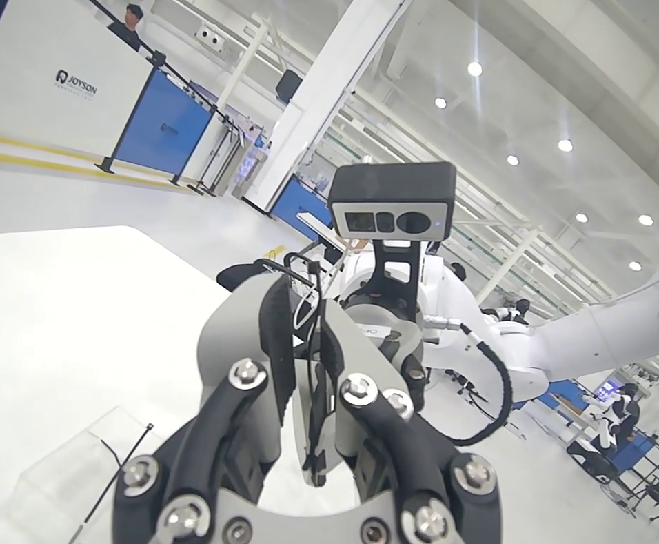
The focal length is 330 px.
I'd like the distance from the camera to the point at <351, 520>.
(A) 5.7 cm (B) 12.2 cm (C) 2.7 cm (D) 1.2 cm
A
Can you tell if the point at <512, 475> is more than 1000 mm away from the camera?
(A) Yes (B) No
A
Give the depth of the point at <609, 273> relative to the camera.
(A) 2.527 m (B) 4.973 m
B
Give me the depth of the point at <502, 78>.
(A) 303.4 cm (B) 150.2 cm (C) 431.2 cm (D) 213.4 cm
C
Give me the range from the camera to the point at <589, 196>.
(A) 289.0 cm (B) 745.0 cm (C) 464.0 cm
C
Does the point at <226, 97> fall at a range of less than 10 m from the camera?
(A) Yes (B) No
A
